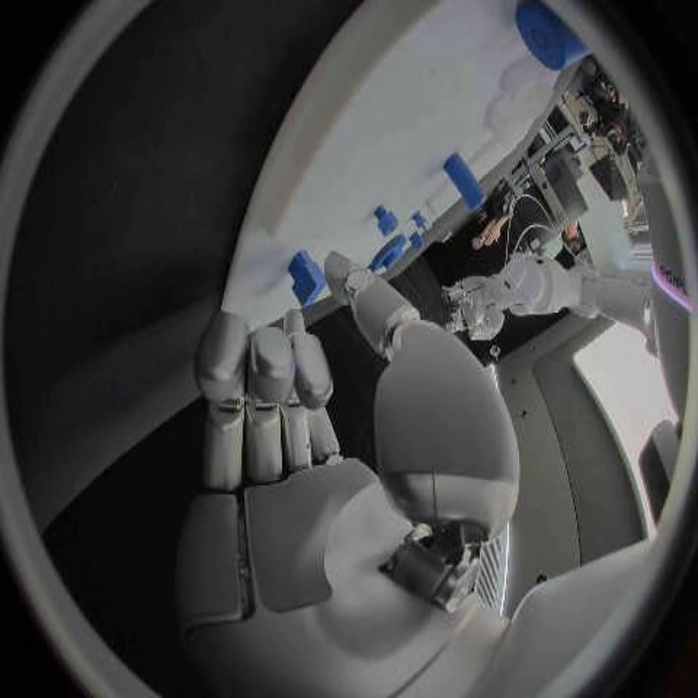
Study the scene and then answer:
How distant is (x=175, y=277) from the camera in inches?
2.57

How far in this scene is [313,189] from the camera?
2.45 inches

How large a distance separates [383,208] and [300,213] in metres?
0.065

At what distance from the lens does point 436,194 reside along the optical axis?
0.195 meters

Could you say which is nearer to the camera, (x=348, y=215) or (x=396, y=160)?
(x=396, y=160)

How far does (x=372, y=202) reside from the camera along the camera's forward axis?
0.104m

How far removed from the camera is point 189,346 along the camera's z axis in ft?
0.380

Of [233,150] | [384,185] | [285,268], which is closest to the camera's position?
[233,150]

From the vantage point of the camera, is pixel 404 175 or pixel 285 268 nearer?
pixel 404 175

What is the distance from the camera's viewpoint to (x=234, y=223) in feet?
0.233

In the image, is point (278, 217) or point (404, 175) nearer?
point (278, 217)

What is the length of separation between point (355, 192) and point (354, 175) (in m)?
0.013

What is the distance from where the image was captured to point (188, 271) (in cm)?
7.0

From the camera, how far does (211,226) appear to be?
0.063 meters

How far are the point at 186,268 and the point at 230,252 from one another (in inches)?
0.89

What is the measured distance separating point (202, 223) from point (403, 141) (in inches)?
3.42

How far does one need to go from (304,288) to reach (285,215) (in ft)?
0.188

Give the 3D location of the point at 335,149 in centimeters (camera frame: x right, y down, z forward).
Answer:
(-0.3, -5.1, 5.0)

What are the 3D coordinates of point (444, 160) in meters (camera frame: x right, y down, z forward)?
(0.072, -0.108, 0.105)

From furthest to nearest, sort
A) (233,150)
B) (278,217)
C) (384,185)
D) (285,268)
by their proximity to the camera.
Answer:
(285,268), (384,185), (278,217), (233,150)

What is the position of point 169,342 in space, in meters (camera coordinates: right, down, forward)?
(-0.107, -0.003, 0.093)

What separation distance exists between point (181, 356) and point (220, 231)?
92 mm

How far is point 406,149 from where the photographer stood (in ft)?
0.234
